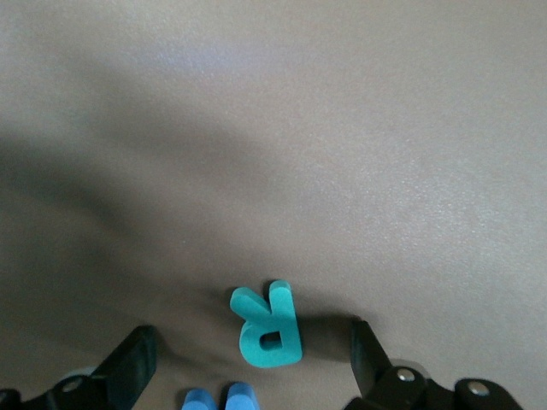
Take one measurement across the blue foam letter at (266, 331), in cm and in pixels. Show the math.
Actual span: about 2.9 cm
Edges: (260, 297), (274, 366)
Span in the image = sqrt((274 - 260)^2 + (366 - 297)^2) = 70 px
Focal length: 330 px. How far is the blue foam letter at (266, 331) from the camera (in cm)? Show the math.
Distance = focal length * actual span / span in the image = 330 * 2.9 / 70 = 13.7 cm
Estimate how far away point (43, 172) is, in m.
0.135
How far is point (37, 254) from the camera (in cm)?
13.8
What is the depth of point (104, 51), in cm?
13.1
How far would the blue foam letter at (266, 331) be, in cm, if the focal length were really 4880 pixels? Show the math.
Distance = focal length * actual span / span in the image = 4880 * 2.9 / 70 = 202.2 cm
